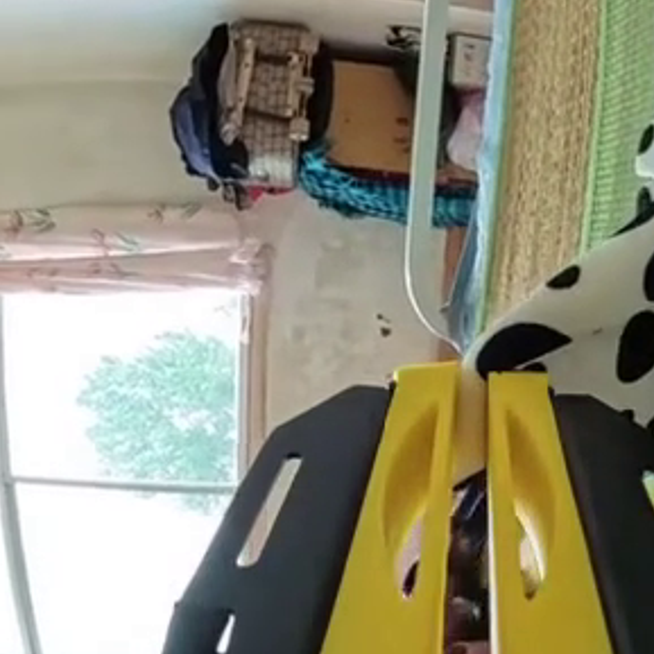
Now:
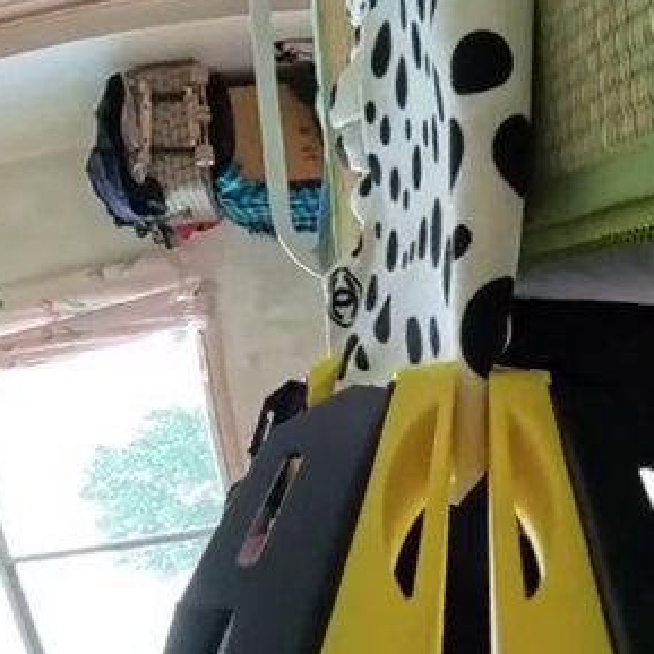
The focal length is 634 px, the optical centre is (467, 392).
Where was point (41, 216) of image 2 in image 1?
[110, 143]
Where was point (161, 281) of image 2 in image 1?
[221, 237]
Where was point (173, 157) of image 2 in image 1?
[265, 122]
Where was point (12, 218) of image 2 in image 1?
[79, 140]
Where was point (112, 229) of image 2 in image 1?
[181, 175]
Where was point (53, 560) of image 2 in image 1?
[53, 486]
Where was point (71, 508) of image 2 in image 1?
[82, 440]
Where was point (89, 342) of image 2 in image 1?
[135, 283]
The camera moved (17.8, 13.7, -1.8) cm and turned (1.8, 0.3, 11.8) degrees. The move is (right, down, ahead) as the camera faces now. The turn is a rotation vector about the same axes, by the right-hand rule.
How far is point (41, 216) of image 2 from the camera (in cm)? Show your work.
Match in image 1: (110, 143)
Lens distortion: too large to triangulate
Depth by eye ≈ 252.7 cm
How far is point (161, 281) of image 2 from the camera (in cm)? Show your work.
Match in image 1: (221, 237)
Lens distortion: too large to triangulate
Depth by eye ≈ 268.8 cm
